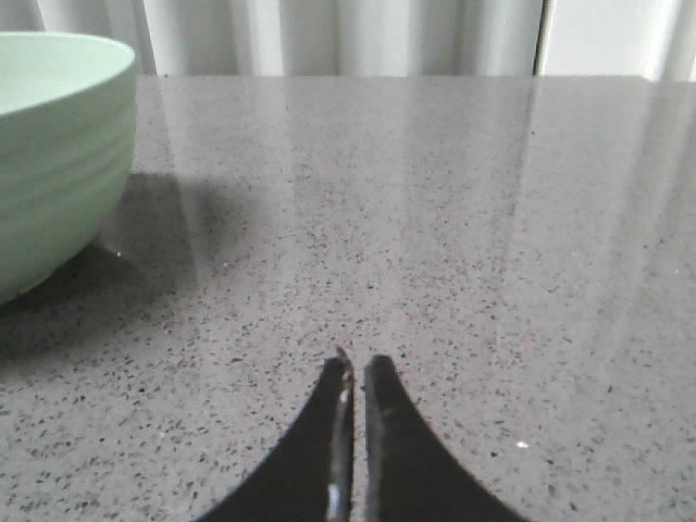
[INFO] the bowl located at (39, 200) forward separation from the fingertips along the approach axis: 9.6 cm
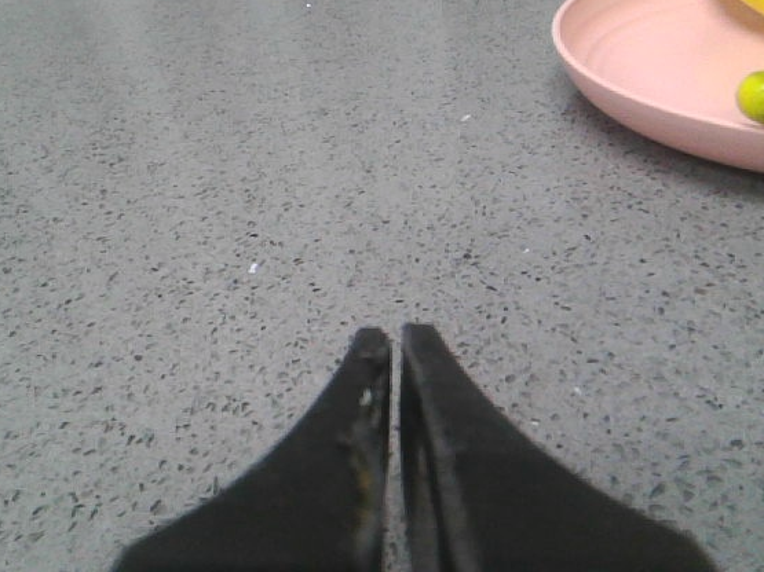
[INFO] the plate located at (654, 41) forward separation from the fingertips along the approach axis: 23.1 cm
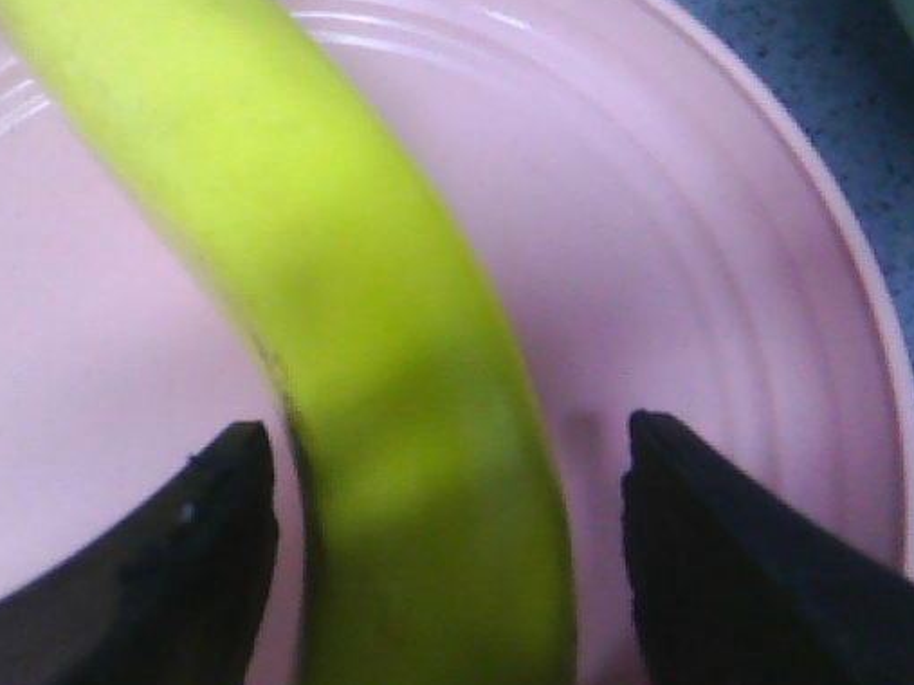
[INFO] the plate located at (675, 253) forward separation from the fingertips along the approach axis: 5.2 cm
